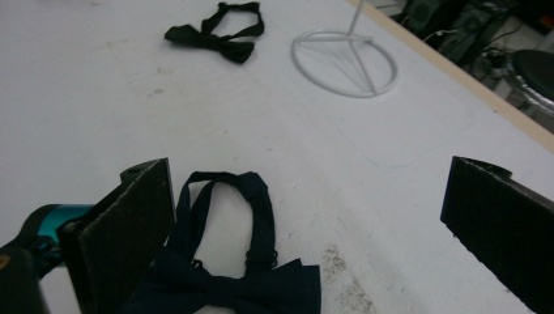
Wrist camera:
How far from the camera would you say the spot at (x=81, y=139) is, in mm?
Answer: 237 mm
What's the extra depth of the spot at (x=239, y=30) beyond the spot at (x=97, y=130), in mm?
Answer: 124 mm
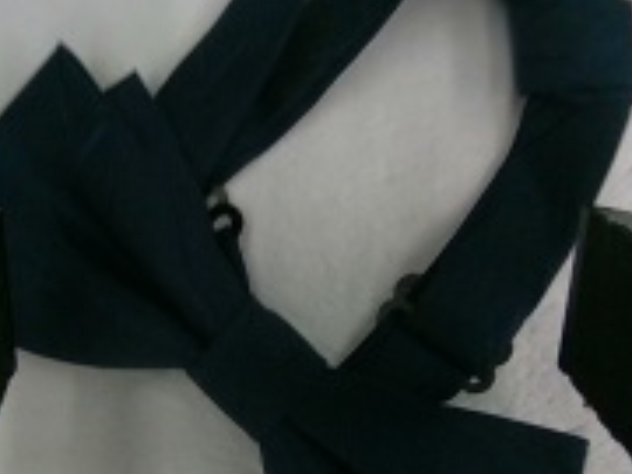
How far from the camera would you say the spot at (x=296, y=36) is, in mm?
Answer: 125 mm
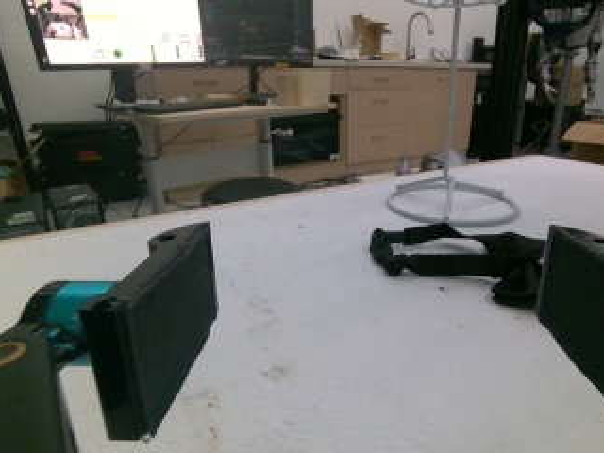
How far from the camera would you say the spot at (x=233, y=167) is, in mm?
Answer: 2056 mm
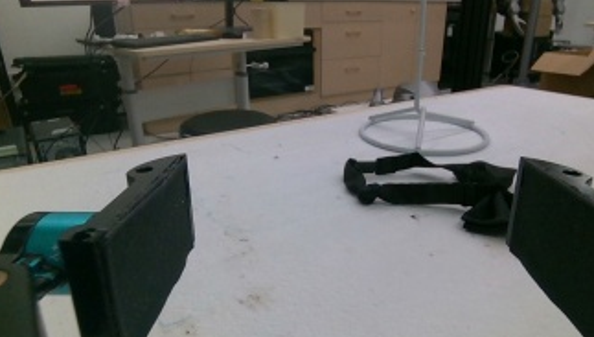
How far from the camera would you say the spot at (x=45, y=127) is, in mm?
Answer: 1581 mm
